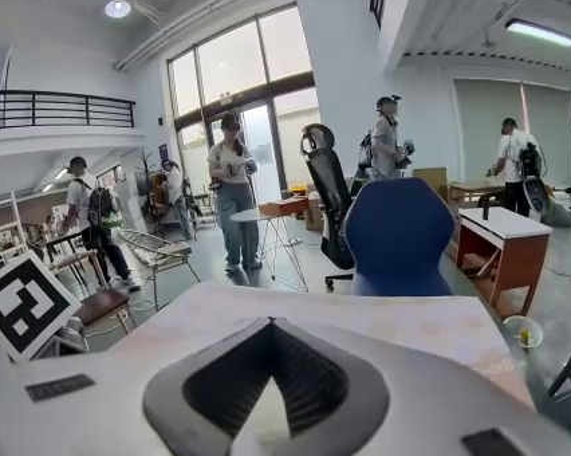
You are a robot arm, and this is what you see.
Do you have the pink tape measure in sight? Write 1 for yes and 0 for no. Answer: 0
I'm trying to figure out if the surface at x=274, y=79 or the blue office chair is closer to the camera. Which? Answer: the blue office chair
